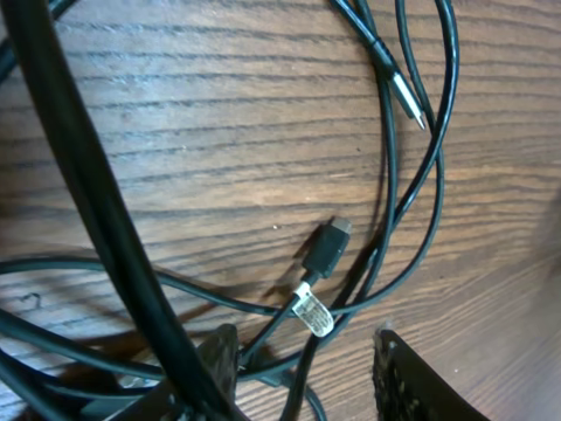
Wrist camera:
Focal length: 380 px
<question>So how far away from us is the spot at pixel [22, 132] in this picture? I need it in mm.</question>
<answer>Looks like 103mm.</answer>
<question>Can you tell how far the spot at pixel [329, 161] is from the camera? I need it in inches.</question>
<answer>That's 6.2in.</answer>
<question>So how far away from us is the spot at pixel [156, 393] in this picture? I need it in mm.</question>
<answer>About 62mm.</answer>
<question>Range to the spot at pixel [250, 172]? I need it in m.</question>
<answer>I'd say 0.139m.</answer>
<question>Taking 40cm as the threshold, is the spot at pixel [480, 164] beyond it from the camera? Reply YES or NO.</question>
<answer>NO</answer>
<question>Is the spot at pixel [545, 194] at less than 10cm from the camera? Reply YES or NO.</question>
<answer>NO</answer>
